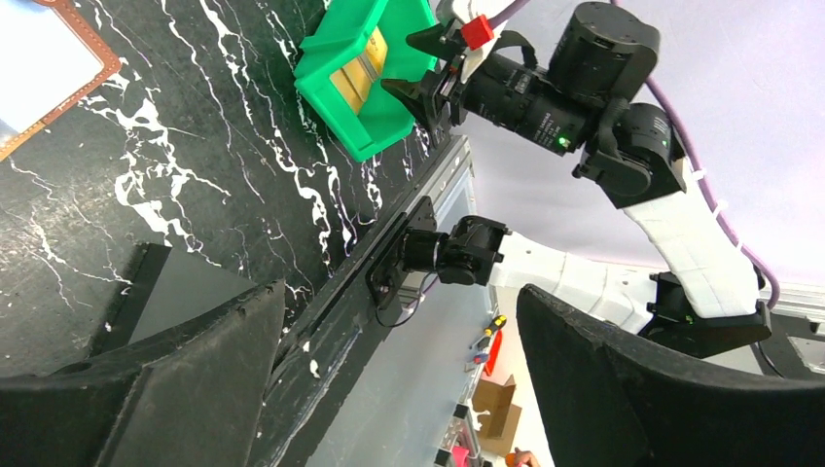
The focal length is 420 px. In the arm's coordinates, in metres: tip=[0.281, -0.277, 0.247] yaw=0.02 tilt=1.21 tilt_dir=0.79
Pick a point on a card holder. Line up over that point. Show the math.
Card holder: at (58, 62)
Spot straight below the gripper: (68, 236)
Error right in the image ≈ -0.001 m
Error up in the image ≈ 0.099 m
Image right, in the arm's axes = (cos(yaw), sin(yaw)) = (cos(0.02), sin(0.02)) = (1.000, 0.020)
Image up, in the arm's axes = (-sin(yaw), cos(yaw)) = (-0.020, 1.000)
Move = error right * image right + error up * image up = -0.001 * (1.000, 0.020) + 0.099 * (-0.020, 1.000) = (-0.003, 0.099) m
Goal = tip + move = (0.281, -0.277) + (-0.003, 0.099) = (0.278, -0.178) m
Length of the move = sqrt((-0.003)^2 + 0.099^2) = 0.099 m
Lined up before the move (within 0.02 m)? 0.099 >= 0.02, so no
